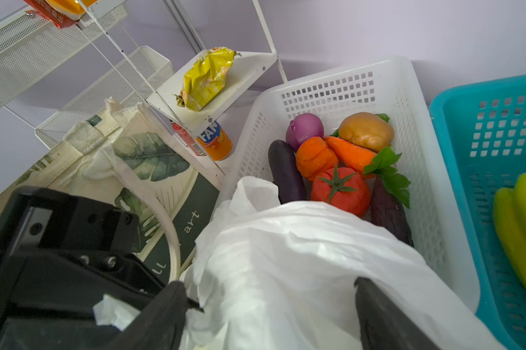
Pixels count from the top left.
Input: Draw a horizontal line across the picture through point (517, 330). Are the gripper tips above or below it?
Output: Above
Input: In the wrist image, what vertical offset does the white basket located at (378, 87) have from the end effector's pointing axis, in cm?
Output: Up 2.3cm
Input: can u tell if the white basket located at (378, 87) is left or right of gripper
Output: Right
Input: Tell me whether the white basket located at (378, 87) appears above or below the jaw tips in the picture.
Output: Above
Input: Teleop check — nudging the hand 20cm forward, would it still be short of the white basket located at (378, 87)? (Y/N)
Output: Y
